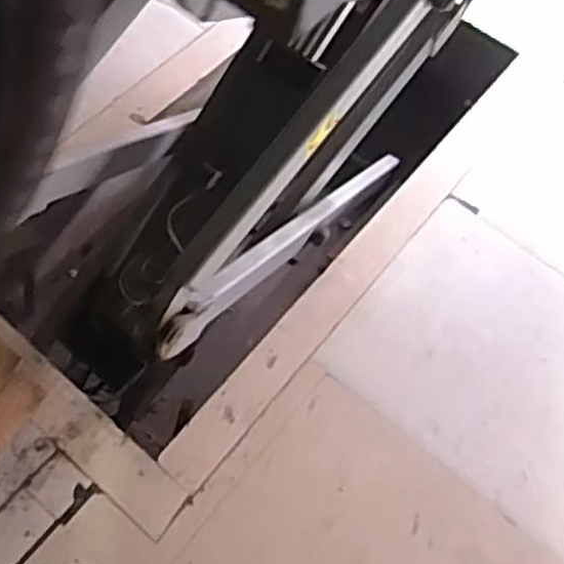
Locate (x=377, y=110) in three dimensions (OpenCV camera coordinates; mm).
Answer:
(211, -391, 1758)

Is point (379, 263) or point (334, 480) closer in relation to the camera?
point (334, 480)

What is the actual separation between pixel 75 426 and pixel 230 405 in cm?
30.2

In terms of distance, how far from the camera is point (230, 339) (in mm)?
1884

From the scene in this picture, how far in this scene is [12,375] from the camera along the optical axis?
1438 millimetres

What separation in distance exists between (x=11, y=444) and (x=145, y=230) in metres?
0.518

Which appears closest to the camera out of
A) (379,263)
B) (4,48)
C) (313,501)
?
(4,48)

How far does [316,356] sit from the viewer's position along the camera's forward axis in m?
1.617

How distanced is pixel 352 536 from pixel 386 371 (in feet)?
1.123

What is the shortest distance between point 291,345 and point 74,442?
1.585 ft

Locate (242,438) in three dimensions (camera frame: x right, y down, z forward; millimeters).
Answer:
(-82, 297, 1500)

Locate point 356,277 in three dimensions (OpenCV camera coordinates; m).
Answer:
(0.154, -0.013, 1.712)

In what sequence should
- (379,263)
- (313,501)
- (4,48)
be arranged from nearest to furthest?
(4,48)
(313,501)
(379,263)

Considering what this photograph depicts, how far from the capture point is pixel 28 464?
1.385 m

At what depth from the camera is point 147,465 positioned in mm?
1443

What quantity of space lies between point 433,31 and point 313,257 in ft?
2.037

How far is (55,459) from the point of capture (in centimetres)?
139.8

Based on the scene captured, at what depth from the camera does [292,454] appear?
1503mm

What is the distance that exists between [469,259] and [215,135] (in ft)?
2.108

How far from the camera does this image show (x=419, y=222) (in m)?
1.781

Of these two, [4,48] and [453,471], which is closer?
[4,48]

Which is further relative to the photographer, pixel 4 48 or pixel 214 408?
pixel 214 408

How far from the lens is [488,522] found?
4.841ft
